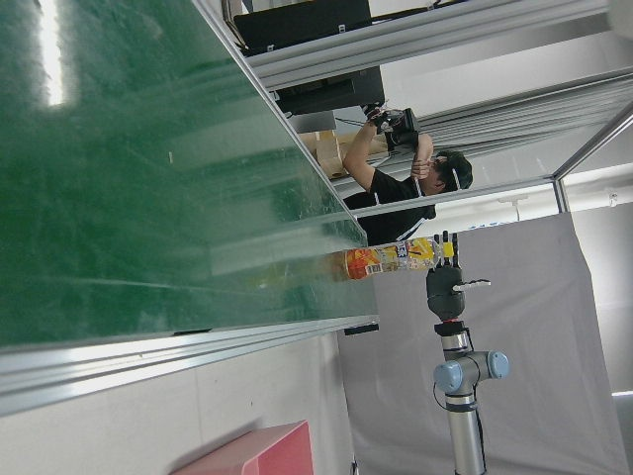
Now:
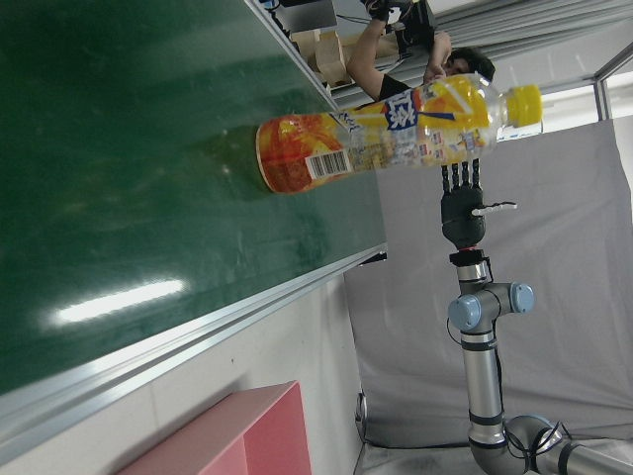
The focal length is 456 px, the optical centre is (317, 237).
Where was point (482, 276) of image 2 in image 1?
[463, 345]
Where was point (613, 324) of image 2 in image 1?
[585, 395]
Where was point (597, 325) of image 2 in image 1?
[571, 395]
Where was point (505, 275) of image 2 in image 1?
[484, 346]
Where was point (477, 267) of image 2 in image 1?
[458, 337]
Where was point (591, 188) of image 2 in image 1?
[556, 271]
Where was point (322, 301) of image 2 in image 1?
[321, 367]
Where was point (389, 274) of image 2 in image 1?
[380, 346]
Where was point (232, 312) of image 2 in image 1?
[291, 326]
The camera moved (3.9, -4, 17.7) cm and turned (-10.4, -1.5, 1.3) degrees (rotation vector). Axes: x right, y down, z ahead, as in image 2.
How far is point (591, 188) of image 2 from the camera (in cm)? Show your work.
In image 1: (556, 271)
Lens distortion: small
With the camera's turn undone = (556, 271) rotated by (10.4, 1.5, -1.3) degrees = (572, 182)
Shift in x = 572 - 591 = -19 px
Pixels from centre = 572 - 317 = 255 px
Depth = (focal length · move right - pixels from centre · move ahead) / shift = (456 · 3.9 - 255 · 17.7) / (-19) = (1778.4 - 4513.5) / (-19) = -2735.1 / (-19) = 144.0 cm
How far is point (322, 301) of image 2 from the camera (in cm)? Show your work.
In image 1: (321, 367)
Lens distortion: small
With the camera's turn undone = (321, 367) rotated by (10.4, 1.5, -1.3) degrees = (335, 281)
Shift in y = 281 - 301 = -20 px
Pixels from centre = 281 - 237 = 44 px
Depth = (focal length · move down - pixels from centre · move ahead) / shift = (456 · (-4) - 44 · 17.7) / (-20) = (-1824 - 778.8) / (-20) = -2602.8 / (-20) = 130.1 cm
